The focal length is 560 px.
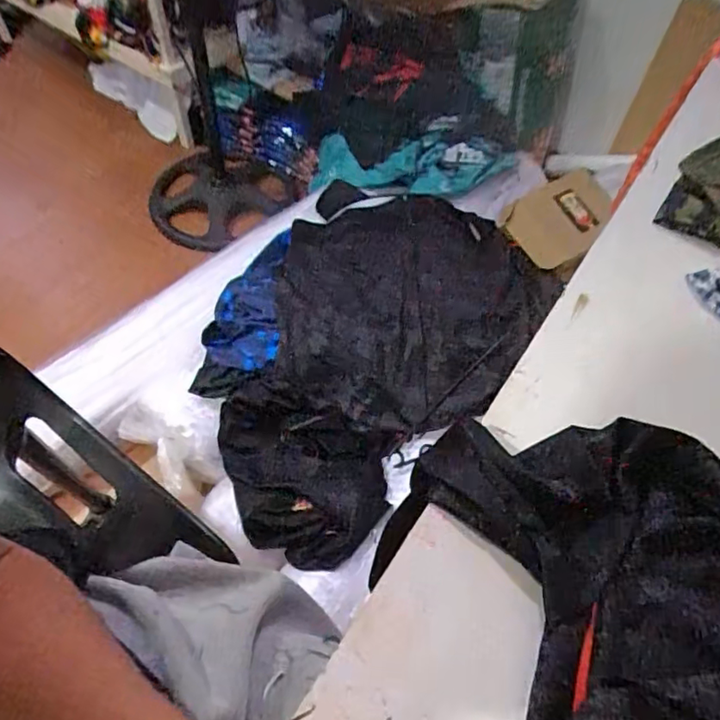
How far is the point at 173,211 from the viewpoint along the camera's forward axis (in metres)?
1.950

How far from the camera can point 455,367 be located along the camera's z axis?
1248 millimetres

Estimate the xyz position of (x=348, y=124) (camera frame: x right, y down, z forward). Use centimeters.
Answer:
(-4.0, -81.6, 194.6)

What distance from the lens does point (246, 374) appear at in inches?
49.77

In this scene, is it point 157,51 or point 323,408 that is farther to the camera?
point 157,51

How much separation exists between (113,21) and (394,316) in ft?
4.461

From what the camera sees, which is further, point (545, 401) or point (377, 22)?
point (377, 22)

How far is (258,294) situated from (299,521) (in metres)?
0.548

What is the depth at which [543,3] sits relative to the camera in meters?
1.476

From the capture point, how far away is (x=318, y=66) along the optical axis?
6.119 feet

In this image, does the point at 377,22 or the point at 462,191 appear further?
the point at 462,191

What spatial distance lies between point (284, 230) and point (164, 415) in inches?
26.90

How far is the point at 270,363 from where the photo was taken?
127.3 cm

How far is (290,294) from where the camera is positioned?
136.0 cm

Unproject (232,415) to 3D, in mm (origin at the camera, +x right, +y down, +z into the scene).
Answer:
(-277, 121, 1227)

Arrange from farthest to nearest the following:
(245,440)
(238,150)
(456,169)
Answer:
1. (238,150)
2. (456,169)
3. (245,440)

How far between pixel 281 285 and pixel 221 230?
597mm

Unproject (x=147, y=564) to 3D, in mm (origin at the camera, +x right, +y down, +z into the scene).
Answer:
(-175, 169, 464)

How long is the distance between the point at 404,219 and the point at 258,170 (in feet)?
3.143

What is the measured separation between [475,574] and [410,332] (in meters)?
0.906

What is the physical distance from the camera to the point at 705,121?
0.897 meters

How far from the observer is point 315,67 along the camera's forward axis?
1897 millimetres

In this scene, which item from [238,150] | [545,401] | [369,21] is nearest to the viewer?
[545,401]
